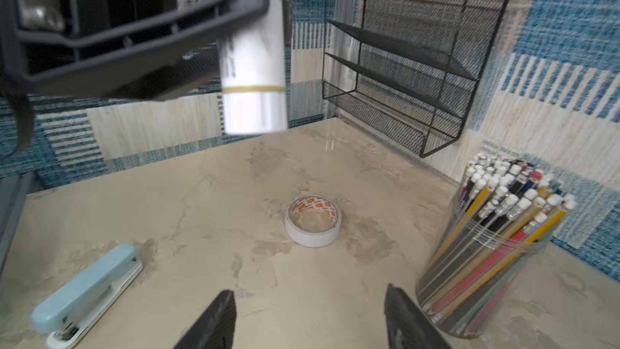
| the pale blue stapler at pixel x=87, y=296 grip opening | 5 cm |
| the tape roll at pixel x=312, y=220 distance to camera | 43 cm |
